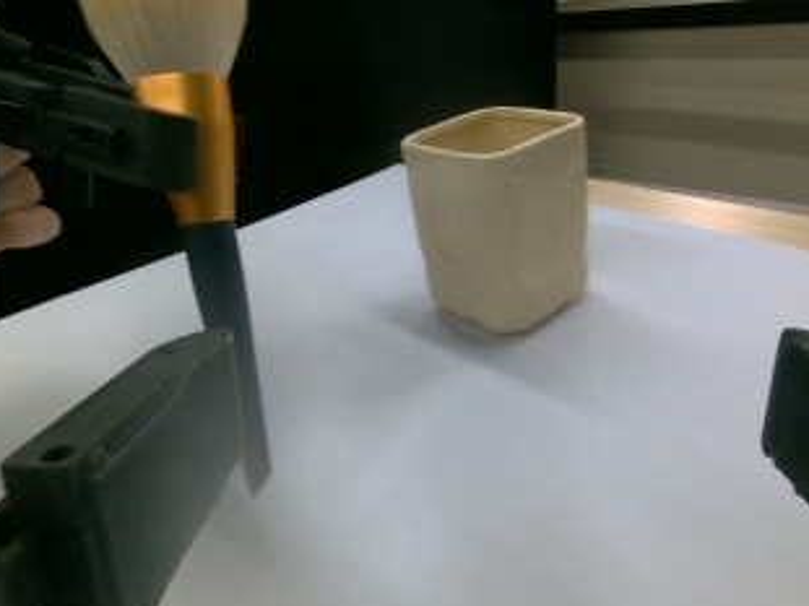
Query: What is the true 3D distance from the cream cup at 500,217 to the counter at 630,495?
a: 262 millimetres
b: 908 millimetres
c: 488 millimetres
d: 141 millimetres
Result: d
Query: How far away does the cream cup at 500,217 sit from the point where this was shot?
a: 111 millimetres
b: 282 millimetres
c: 177 millimetres
Result: b
Query: Figure out the length of the cream cup at 500,217.
a: 136 millimetres
b: 282 millimetres
Result: a
Query: How wide do my fingers need to spread to hold the cream cup at 500,217?
a: 96 millimetres
b: 150 millimetres
c: 233 millimetres
d: 363 millimetres
Result: a
Query: Along the viewing direction, how far away is the counter at 630,495?
a: 119 millimetres
b: 222 millimetres
c: 414 millimetres
d: 773 millimetres
Result: b
